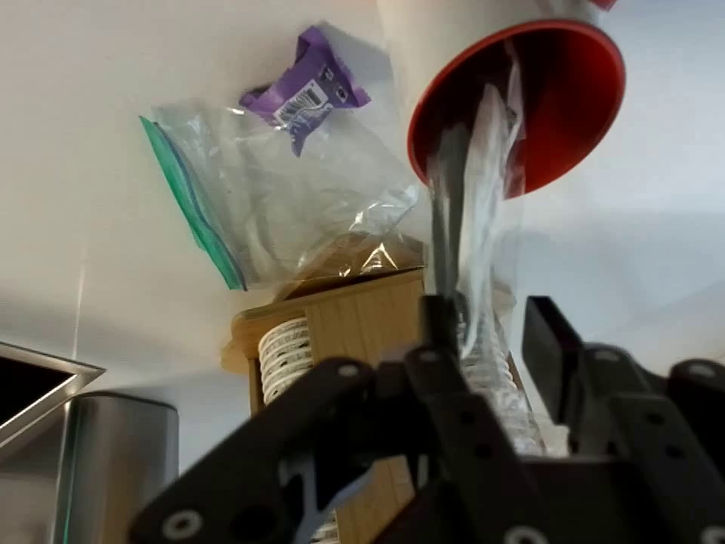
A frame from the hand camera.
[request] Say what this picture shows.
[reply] A black gripper is over a white surface with clear plastic, a red-lined cup, a purple wrapper and a wooden holder of stacked white items.
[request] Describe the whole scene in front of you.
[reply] My dark gripper is reaching over a white surface, with crumpled clear plastic between its fingers and a cup with a red inside just beyond. Nearby are a clear plastic bag with a green edge, a small purple wrapper and a wooden holder containing stacked white items. Shiny metal objects sit at the lower left.
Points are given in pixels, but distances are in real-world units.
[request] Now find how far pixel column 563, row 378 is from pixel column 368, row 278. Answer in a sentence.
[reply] Measured in 3D, the distance from pixel column 368, row 278 to pixel column 563, row 378 is 0.310 meters.
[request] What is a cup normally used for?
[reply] Holding drinks
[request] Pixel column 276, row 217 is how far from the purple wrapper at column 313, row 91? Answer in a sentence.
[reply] The distance from the purple wrapper at column 313, row 91 to pixel column 276, row 217 is 0.116 meters.
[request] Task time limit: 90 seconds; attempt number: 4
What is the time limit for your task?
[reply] 90 seconds
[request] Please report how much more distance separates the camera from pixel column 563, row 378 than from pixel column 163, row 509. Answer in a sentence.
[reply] Depth-wise, pixel column 563, row 378 exceeds pixel column 163, row 509 by 0.052 meters.
